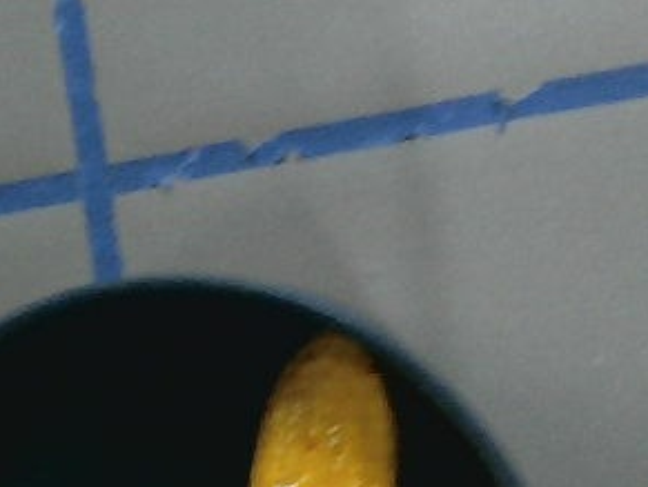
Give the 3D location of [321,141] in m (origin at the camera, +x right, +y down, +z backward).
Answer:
(-0.001, -0.032, -0.318)

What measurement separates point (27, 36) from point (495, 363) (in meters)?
0.178

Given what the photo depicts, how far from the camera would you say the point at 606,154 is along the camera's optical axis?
1.028ft

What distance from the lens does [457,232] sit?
31.6 cm

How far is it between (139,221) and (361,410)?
9.7cm

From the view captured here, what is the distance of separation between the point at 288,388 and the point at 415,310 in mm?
54

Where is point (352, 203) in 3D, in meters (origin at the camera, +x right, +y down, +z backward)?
(0.009, -0.012, -0.318)

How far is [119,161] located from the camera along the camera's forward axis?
32.1 centimetres

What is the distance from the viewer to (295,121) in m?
0.318

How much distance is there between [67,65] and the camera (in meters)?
0.322

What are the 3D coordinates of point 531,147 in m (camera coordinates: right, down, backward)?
(0.062, -0.029, -0.314)

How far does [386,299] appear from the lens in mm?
318

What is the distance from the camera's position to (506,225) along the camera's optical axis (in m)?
0.315

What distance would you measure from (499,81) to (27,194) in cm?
15.2

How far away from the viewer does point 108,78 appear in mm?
321

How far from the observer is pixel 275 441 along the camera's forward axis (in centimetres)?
27.6

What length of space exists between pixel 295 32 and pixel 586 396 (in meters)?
0.140
